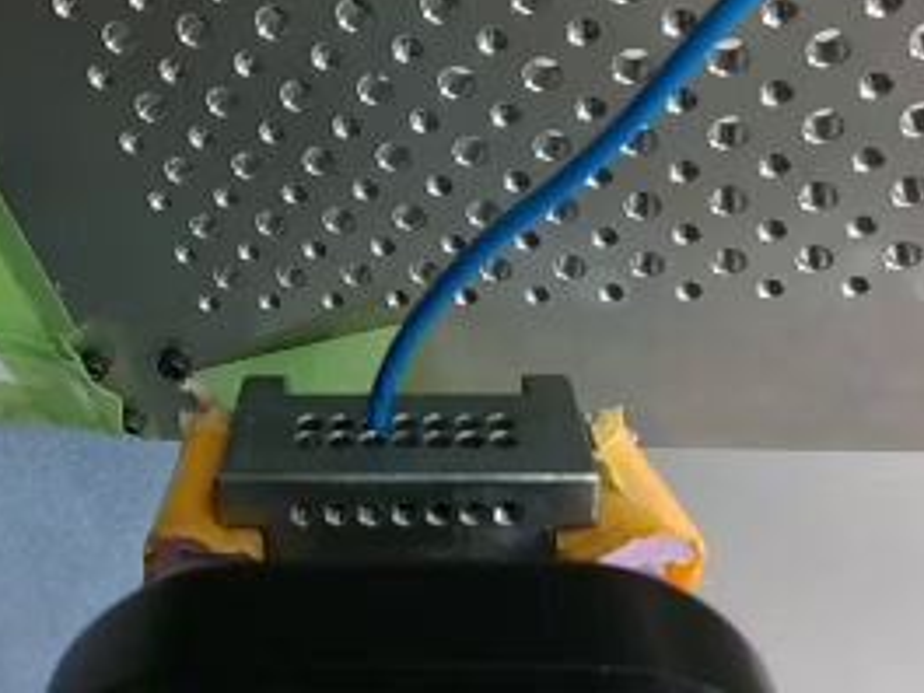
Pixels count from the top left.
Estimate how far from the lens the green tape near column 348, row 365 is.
It's about 33.2 cm away.
